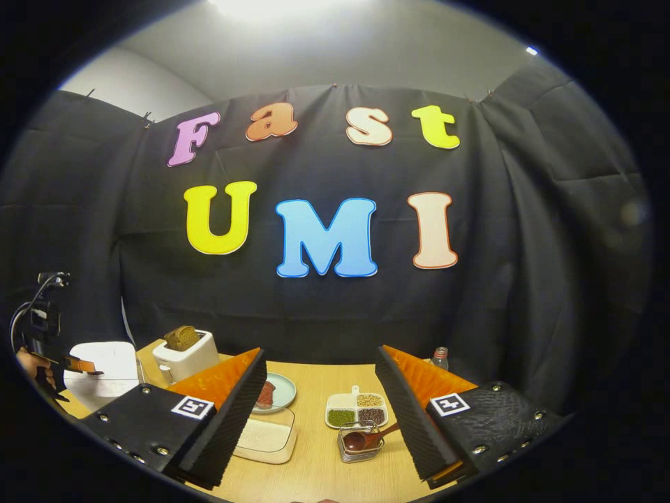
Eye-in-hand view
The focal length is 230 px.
Compute the depth of the small bottle at (440,358) in camera coordinates. Use cm. Answer: 41.6
What is the depth value of pixel (463,337)? Use cm. Answer: 70.4
please estimate depth for pixel (197,282)
Use cm. Answer: 75.4
How far does the camera sit from pixel (172,218)? Use cm. Answer: 73.8
